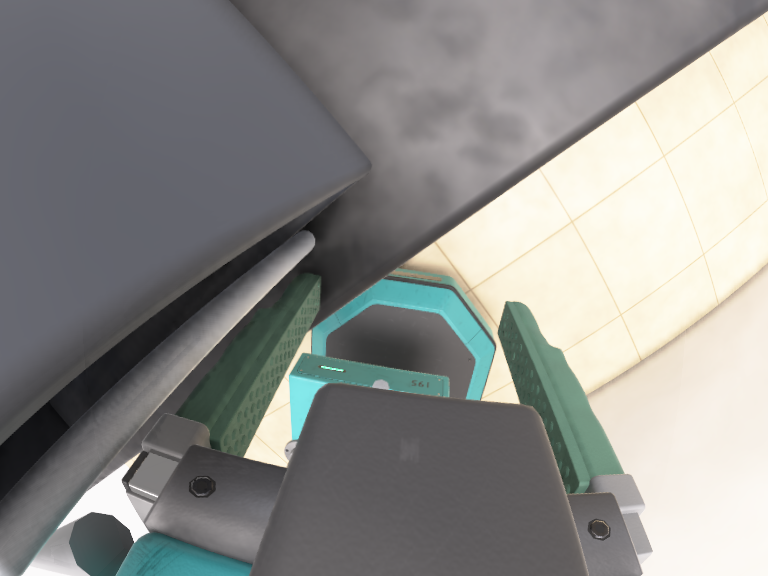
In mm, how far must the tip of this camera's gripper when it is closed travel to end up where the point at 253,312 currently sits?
77

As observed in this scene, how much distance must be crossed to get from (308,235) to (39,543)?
0.396 feet

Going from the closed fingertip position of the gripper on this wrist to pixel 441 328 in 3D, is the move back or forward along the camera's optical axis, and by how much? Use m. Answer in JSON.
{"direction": "forward", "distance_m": 0.695}

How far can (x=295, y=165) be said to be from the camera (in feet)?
0.25

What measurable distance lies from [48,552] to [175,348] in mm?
86

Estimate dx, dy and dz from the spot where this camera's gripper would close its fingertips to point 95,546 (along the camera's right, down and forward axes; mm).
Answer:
(-71, 46, -118)

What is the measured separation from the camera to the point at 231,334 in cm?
18.7

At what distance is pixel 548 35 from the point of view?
0.378 ft

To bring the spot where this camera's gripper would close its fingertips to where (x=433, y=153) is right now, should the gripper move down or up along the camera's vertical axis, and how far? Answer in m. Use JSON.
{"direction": "up", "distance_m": 0.059}

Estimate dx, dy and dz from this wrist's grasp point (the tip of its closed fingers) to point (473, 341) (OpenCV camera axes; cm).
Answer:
(19.7, 11.8, 71.0)

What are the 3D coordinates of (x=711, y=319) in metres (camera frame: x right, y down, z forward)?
(0.996, 0.096, 0.871)

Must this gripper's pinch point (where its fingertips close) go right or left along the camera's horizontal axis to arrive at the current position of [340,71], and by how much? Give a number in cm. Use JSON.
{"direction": "left", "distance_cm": 2.9}

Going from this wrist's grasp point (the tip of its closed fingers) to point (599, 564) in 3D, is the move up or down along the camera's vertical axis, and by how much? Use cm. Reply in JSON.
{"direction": "down", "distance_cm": 3.7}

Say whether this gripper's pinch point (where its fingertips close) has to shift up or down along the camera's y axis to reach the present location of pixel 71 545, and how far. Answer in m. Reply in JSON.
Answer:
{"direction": "down", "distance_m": 0.044}

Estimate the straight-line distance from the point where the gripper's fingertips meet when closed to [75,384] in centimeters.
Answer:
26.5

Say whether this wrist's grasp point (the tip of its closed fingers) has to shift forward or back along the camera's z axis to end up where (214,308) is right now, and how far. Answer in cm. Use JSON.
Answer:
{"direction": "back", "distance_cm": 9.1}

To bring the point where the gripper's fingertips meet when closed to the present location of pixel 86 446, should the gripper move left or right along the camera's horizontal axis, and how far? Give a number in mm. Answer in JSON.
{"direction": "left", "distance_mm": 53}

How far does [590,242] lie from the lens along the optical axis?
890 millimetres

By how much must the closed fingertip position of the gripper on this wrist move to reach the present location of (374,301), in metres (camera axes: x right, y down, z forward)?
(-0.033, 0.023, 0.693)
